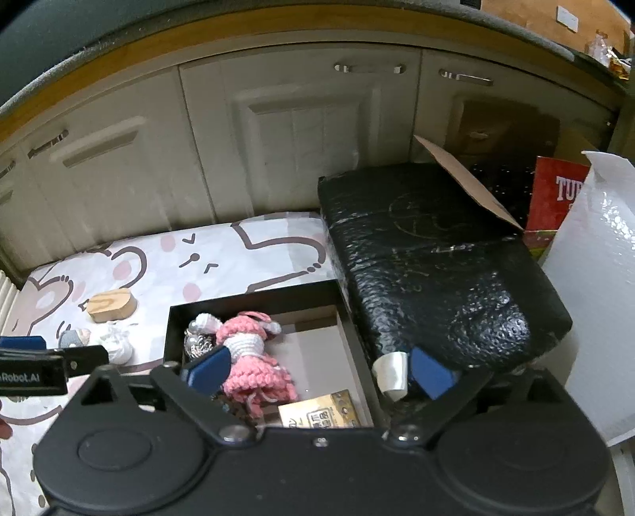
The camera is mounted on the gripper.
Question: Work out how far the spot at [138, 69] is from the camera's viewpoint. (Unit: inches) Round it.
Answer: 10 in

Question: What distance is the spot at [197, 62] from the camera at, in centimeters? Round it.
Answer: 27 cm

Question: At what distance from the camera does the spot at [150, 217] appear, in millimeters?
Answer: 439 mm

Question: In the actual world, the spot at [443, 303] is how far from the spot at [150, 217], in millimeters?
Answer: 468 mm

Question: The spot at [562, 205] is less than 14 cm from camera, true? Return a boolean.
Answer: False

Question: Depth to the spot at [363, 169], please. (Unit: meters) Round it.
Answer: 0.42 m

